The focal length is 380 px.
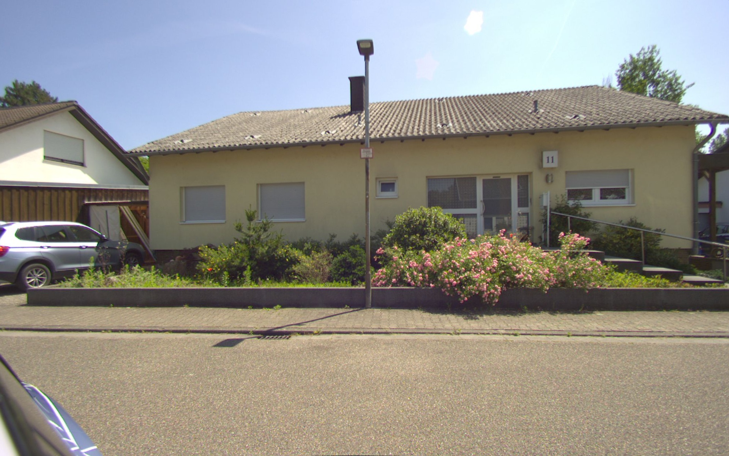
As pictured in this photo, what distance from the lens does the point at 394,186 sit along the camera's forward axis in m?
11.5

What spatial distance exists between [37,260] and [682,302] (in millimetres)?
13997

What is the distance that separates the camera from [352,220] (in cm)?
1152

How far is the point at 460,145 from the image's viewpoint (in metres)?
11.0

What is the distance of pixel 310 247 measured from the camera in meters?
9.77

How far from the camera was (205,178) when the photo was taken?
12.5 metres

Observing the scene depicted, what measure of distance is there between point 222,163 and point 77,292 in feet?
19.6

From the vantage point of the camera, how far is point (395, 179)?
38.0 ft

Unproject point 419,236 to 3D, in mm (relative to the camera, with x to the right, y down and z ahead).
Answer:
(1310, 202, 8189)

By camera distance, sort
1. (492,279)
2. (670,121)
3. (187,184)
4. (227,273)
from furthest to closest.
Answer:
(187,184), (670,121), (227,273), (492,279)

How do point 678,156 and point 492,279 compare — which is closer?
point 492,279

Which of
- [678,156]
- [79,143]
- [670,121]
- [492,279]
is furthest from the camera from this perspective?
[79,143]

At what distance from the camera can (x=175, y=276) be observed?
10374mm

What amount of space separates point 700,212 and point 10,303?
16.1m

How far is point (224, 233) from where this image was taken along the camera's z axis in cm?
1236

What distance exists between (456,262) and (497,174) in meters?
5.05

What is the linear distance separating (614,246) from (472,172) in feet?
13.2

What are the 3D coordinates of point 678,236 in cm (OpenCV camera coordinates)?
(834, 26, 988)

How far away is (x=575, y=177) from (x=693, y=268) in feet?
11.0

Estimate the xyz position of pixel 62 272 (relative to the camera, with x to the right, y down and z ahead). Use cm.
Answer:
(-768, 114, 983)

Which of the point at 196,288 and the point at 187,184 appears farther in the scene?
the point at 187,184

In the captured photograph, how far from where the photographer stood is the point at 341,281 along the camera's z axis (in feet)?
27.2

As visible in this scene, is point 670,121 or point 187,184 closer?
point 670,121
